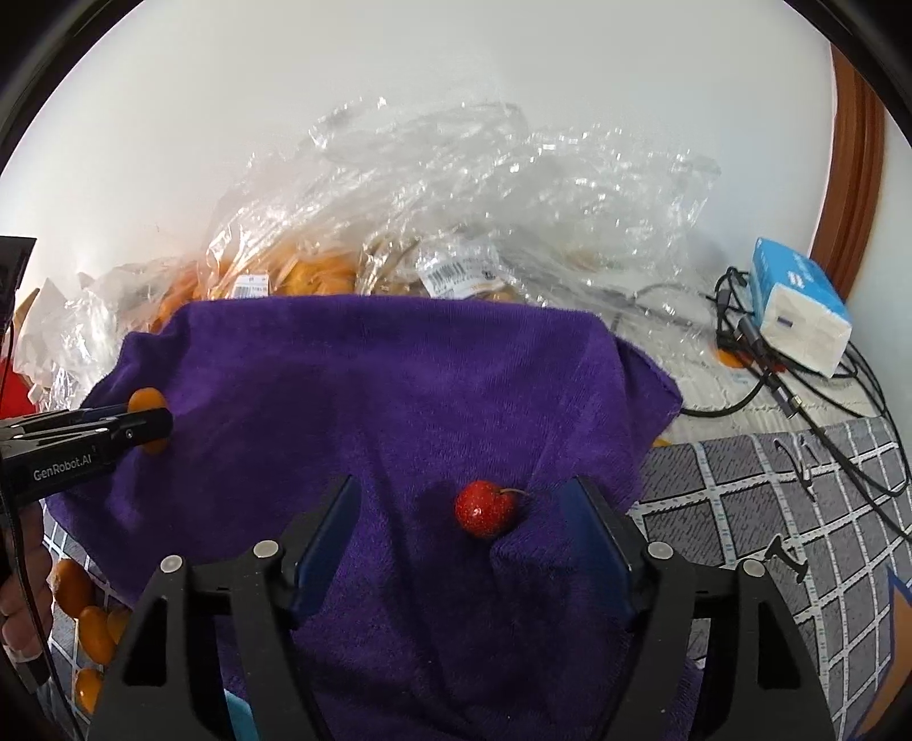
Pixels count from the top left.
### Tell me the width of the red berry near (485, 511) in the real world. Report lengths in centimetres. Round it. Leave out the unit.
2

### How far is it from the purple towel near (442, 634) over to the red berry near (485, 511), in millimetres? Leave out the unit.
51

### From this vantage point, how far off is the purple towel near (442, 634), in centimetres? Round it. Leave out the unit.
11

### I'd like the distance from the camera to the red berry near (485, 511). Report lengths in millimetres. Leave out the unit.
122

